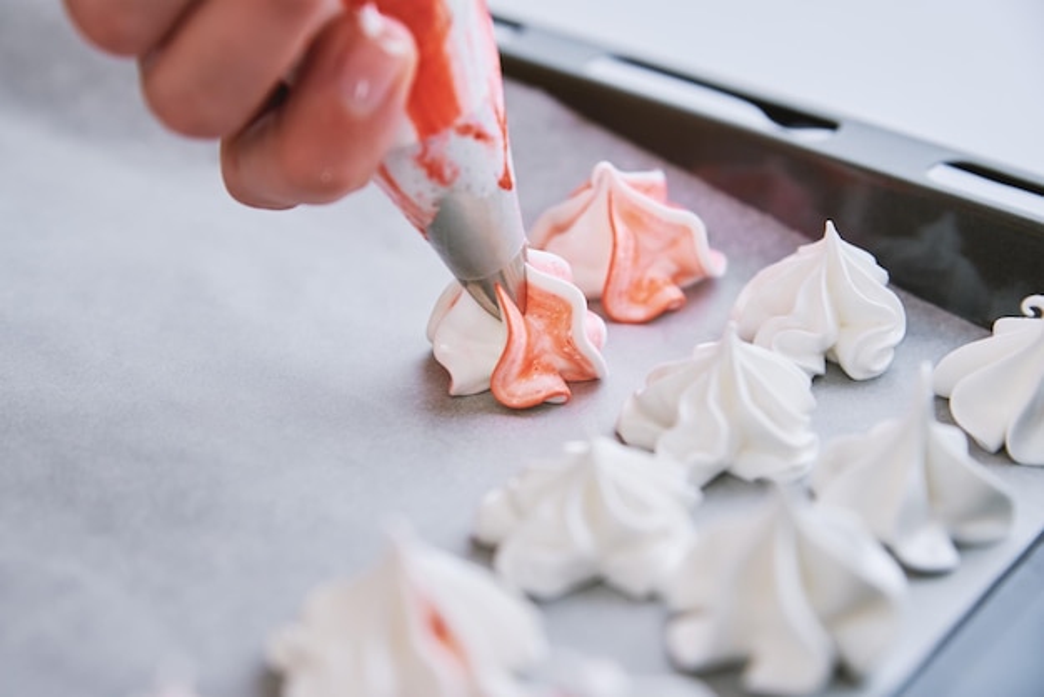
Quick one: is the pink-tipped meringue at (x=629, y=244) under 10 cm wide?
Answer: Yep.
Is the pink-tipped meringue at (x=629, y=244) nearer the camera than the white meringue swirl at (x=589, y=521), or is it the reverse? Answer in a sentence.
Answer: Of the white meringue swirl at (x=589, y=521) and the pink-tipped meringue at (x=629, y=244), the one nearer the lens is the white meringue swirl.
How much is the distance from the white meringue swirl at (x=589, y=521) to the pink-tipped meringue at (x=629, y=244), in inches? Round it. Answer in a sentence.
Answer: The direct distance between the white meringue swirl at (x=589, y=521) and the pink-tipped meringue at (x=629, y=244) works out to 4 in.
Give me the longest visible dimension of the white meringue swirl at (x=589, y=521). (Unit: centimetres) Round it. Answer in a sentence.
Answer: The real-world length of the white meringue swirl at (x=589, y=521) comes to approximately 4 cm.
